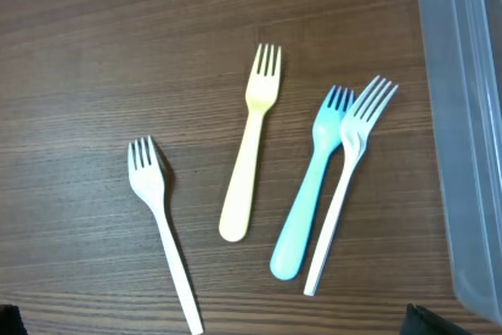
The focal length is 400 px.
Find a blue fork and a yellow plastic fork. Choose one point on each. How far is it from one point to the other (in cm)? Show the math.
Blue fork: at (294, 234), depth ~ 30.3 cm
Yellow plastic fork: at (263, 88), depth ~ 32.4 cm
Difference across the image ~ 11.9 cm
Depth difference = 32.4 - 30.3 = 2.1 cm
Distance = sqrt(difference across the image**2 + depth difference**2) = sqrt(11.9**2 + 2.1**2) = 12.1 cm
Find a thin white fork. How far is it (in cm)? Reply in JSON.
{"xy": [146, 178], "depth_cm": 32.2}
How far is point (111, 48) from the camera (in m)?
0.361
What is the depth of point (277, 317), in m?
0.303
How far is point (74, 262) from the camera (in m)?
0.339
